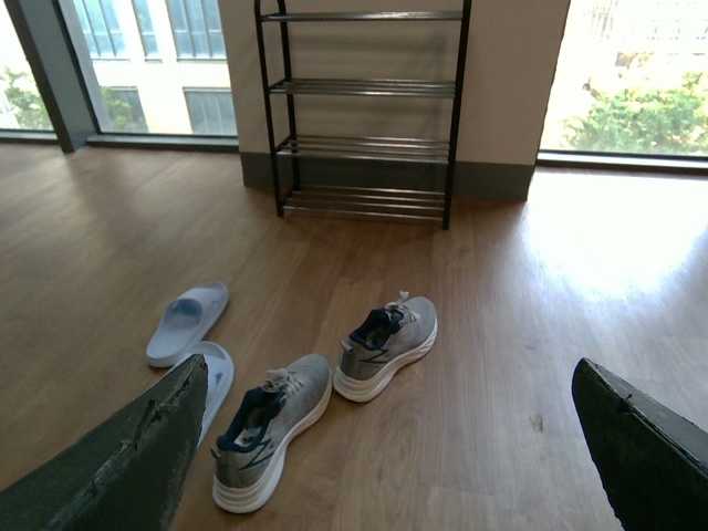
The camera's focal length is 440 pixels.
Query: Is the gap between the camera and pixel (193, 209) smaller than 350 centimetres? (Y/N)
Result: Y
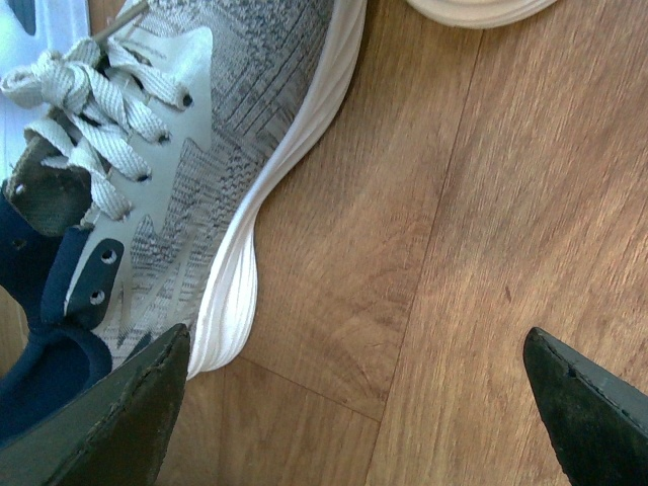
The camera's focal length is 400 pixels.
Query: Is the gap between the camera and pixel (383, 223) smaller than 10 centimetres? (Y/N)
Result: N
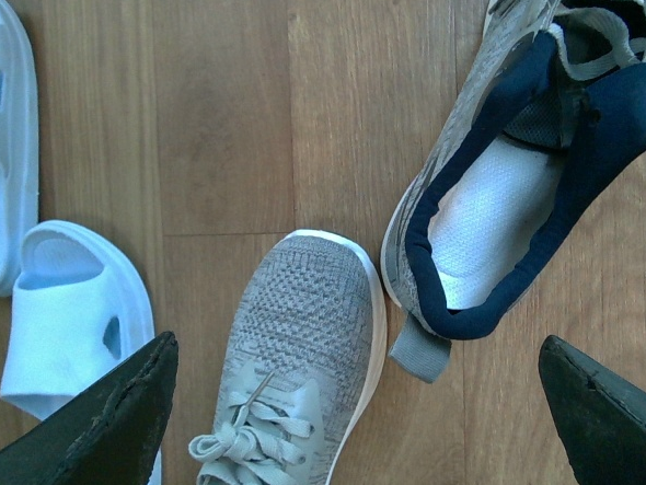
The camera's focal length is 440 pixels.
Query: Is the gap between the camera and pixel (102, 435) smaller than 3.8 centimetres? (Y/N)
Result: N
